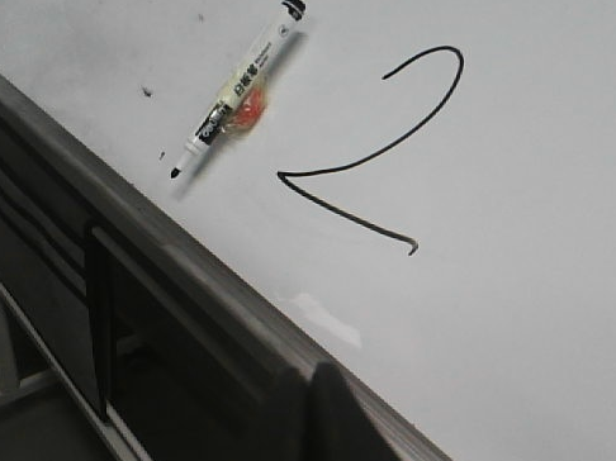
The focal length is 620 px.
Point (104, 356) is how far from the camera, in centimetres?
About 71.8 centimetres.

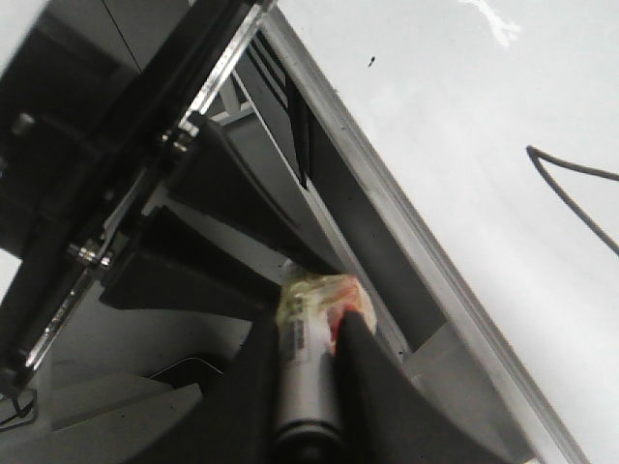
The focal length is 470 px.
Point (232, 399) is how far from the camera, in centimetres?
About 7.5 centimetres.

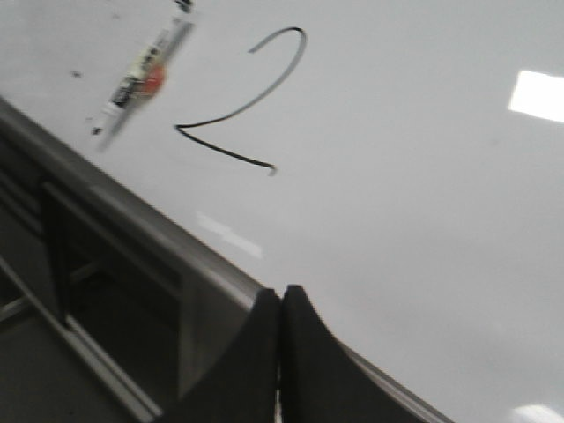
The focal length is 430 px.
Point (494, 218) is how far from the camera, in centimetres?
About 24.6 centimetres.

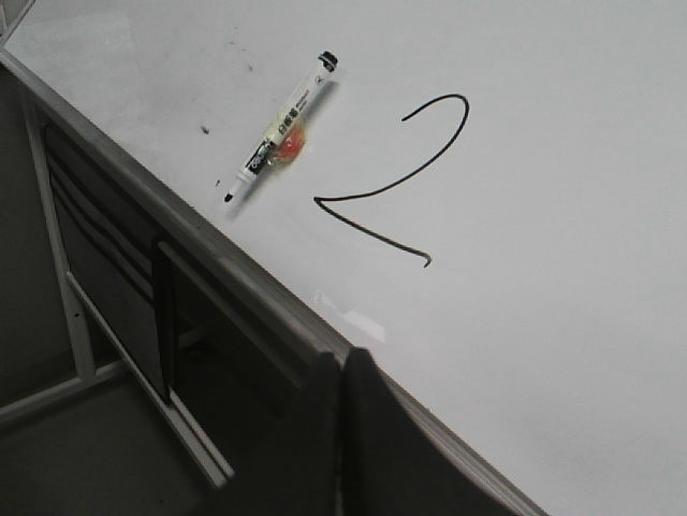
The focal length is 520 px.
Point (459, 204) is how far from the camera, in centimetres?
About 32.4 centimetres.

